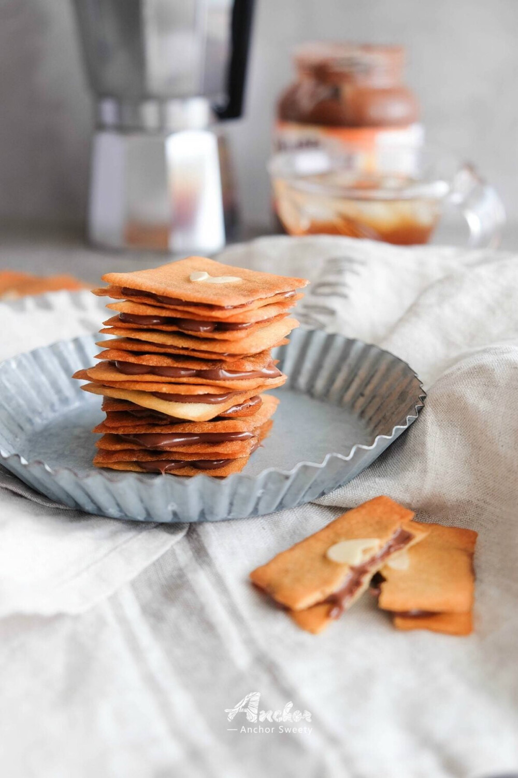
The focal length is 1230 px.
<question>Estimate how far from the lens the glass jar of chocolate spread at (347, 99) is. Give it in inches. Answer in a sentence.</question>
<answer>The range from the camera to the glass jar of chocolate spread at (347, 99) is 26.5 inches.</answer>
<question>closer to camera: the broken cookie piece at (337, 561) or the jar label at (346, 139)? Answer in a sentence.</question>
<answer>Comparing how far the broken cookie piece at (337, 561) and the jar label at (346, 139) are from the camera, the nearer is the broken cookie piece.</answer>
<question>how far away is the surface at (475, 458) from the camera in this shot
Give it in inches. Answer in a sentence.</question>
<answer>The surface at (475, 458) appears at a camera distance of 16.5 inches.</answer>
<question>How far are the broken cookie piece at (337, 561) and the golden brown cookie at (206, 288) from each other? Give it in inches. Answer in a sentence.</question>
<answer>Measured point to point, the broken cookie piece at (337, 561) and the golden brown cookie at (206, 288) are 4.1 inches apart.</answer>
